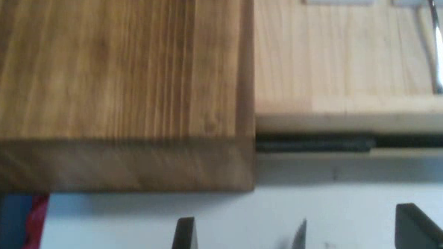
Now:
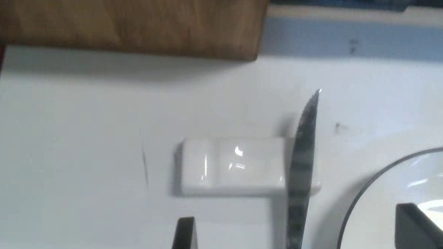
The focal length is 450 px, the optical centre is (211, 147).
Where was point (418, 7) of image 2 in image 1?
[381, 148]
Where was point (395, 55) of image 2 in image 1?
[370, 180]
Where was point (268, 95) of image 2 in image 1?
[265, 222]
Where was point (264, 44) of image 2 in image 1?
[260, 177]
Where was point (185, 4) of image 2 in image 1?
[190, 165]
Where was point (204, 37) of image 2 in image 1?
[208, 181]
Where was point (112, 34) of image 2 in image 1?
[134, 183]
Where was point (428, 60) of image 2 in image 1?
[399, 183]
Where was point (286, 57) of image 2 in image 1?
[278, 188]
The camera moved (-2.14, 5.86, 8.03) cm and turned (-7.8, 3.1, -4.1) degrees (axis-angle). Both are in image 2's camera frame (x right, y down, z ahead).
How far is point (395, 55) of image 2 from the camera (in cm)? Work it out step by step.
Match in image 1: (370, 180)
Lens distortion: small
Corrected for the turn = (370, 180) rotated by (7.8, -3.1, 4.1) degrees = (342, 129)
Parallax in y = 129 - 55 = 74 px
Pixels from centre = 129 - 147 = -18 px
Depth = (focal length * move down - pixels from centre * move ahead) / parallax = (450 * 5.86 - (-18) * 8.03) / 74 = (2637 - (-144.54)) / 74 = 2781.54 / 74 = 37.6 cm
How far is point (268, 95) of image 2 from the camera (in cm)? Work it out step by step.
Match in image 1: (265, 222)
Lens distortion: small
Corrected for the turn = (265, 222) rotated by (7.8, -3.1, 4.1) degrees = (237, 163)
Parallax in y = 163 - 95 = 68 px
Pixels from centre = 163 - 147 = 16 px
Depth = (focal length * move down - pixels from centre * move ahead) / parallax = (450 * 5.86 - 16 * 8.03) / 68 = (2637 - 128.48) / 68 = 2508.52 / 68 = 36.9 cm
